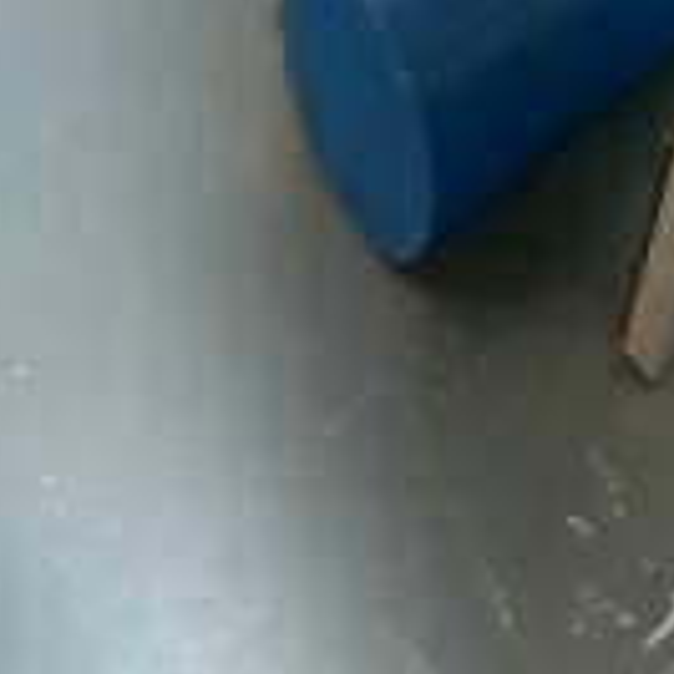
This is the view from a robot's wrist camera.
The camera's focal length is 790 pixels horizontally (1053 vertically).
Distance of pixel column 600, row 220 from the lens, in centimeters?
It's 14.0 centimetres away.
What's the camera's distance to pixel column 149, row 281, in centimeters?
It's roughly 13.9 centimetres from the lens.
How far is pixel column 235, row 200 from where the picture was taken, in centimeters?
Looks like 14.6 centimetres.
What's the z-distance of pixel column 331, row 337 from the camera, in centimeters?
I'd estimate 13.2 centimetres.
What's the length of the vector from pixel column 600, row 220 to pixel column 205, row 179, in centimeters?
Straight line: 7.3 centimetres.
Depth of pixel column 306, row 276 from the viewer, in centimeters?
About 13.8 centimetres.
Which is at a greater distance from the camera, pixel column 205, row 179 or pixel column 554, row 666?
Pixel column 205, row 179 is the farther one.
